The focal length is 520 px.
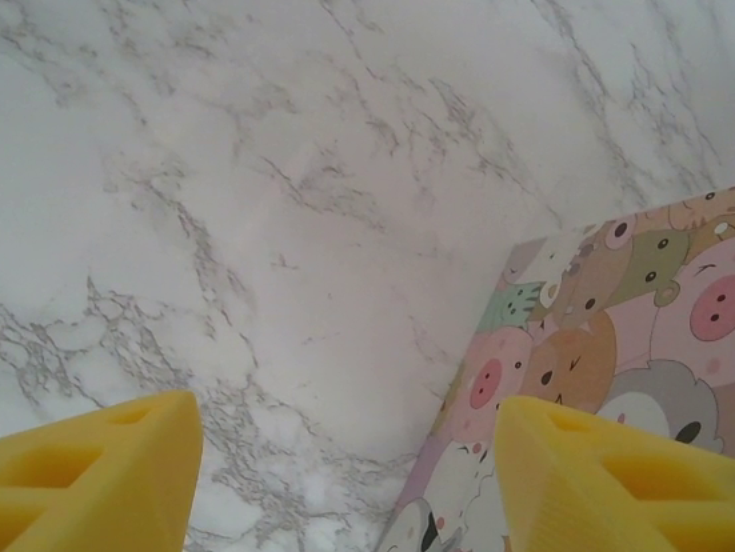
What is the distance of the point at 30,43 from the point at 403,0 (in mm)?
217

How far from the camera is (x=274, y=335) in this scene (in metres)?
0.279

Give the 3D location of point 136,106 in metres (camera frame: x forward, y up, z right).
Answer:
(0.261, 0.089, -0.120)

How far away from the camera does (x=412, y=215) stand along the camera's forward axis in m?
0.317

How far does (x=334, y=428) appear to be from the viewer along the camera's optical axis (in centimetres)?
28.7

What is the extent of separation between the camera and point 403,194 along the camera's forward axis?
1.035ft

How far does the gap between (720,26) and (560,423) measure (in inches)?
19.93

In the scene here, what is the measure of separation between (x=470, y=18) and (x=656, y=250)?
21.5 cm

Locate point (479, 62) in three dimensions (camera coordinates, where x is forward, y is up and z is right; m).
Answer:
(0.346, 0.143, 0.075)

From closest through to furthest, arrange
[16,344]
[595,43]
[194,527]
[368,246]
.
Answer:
[16,344]
[194,527]
[368,246]
[595,43]

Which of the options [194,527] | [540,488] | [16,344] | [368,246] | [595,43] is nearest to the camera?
[540,488]

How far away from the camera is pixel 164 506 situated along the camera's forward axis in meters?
0.079

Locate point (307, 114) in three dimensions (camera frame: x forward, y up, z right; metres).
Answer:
(0.297, 0.094, -0.035)

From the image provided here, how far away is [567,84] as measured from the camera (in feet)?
1.223

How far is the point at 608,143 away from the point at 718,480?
36.4cm

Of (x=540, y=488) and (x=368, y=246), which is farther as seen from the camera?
(x=368, y=246)

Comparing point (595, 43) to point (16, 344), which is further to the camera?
point (595, 43)

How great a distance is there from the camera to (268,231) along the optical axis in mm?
282

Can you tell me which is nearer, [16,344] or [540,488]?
[540,488]

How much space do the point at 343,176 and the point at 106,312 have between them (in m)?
0.147

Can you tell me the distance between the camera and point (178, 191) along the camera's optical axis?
0.872 ft

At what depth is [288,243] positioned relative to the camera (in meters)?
0.286

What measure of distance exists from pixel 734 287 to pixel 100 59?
0.957 ft
